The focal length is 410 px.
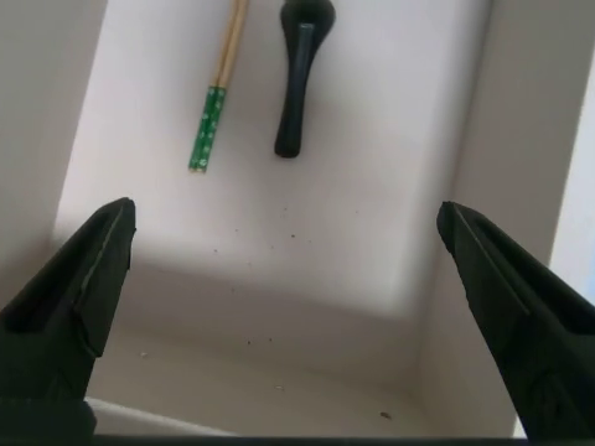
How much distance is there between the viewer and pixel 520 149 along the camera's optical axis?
25.2 cm

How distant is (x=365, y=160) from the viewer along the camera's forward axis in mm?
354

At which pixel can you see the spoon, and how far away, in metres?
[299,74], 0.336 metres

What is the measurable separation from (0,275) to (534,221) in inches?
13.84

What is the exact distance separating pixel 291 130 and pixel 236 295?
5.89 inches

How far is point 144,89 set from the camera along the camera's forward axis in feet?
1.122

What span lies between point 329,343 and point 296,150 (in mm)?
169

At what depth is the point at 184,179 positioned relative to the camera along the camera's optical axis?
0.346 meters

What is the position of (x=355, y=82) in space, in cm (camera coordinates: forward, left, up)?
(35.2, -4.8, 12.1)

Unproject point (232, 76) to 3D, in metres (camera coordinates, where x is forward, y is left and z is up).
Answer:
(0.347, 0.057, 0.128)

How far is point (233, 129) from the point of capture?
348 millimetres

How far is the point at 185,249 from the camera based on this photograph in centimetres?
34.8

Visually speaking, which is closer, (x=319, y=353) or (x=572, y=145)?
(x=572, y=145)

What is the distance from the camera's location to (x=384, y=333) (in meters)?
0.358

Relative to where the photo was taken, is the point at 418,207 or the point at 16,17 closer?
the point at 16,17

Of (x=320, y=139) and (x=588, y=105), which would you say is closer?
(x=588, y=105)

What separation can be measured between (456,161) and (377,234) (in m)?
0.087

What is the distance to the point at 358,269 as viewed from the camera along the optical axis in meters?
0.357
